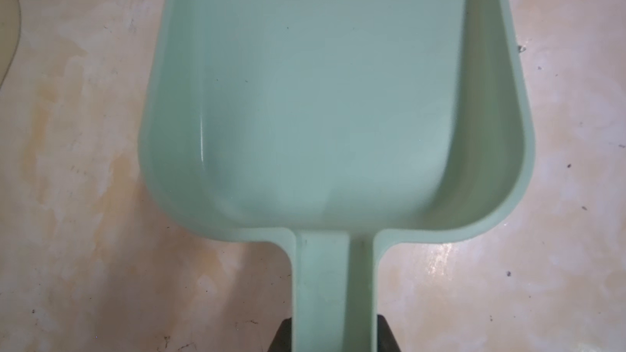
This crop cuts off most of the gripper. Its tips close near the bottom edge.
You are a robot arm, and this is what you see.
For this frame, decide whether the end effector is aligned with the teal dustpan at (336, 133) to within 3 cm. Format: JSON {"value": false}
